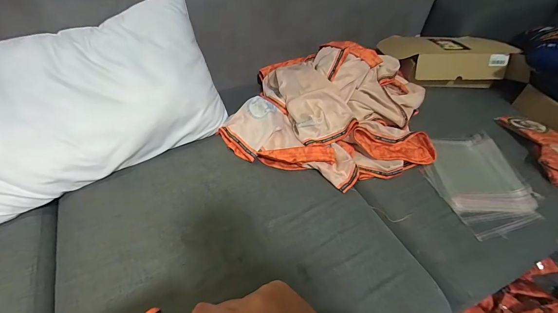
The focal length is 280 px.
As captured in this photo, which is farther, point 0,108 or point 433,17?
point 433,17

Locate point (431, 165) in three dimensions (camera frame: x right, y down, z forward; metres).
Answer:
(0.338, 0.019, 0.610)

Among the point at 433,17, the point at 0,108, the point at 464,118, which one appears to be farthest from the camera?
the point at 433,17

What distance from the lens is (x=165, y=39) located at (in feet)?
1.823

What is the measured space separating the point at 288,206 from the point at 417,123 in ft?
2.365

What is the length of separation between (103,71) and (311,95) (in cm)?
42.2

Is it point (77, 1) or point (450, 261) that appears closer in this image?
point (450, 261)

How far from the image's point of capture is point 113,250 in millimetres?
446

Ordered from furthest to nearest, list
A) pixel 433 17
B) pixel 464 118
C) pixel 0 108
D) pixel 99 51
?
pixel 433 17 > pixel 464 118 > pixel 99 51 > pixel 0 108

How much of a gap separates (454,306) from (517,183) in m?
0.316

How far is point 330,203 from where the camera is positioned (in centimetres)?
52.6

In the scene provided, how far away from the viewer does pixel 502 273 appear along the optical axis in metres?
0.458

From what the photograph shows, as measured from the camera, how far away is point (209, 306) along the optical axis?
23.6 centimetres

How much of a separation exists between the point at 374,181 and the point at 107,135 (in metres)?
0.534

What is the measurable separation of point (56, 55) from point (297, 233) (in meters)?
0.529

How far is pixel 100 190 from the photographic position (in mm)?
517

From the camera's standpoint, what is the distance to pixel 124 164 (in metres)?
0.547

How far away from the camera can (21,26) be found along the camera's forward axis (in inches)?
20.12

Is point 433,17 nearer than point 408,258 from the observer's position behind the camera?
No

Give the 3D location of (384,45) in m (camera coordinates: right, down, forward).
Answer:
(0.381, -0.401, 0.998)

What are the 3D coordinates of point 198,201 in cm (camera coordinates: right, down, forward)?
(-15.0, 8.5, 51.2)

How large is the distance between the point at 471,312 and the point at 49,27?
1.125 metres

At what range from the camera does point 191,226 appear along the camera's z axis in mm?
479
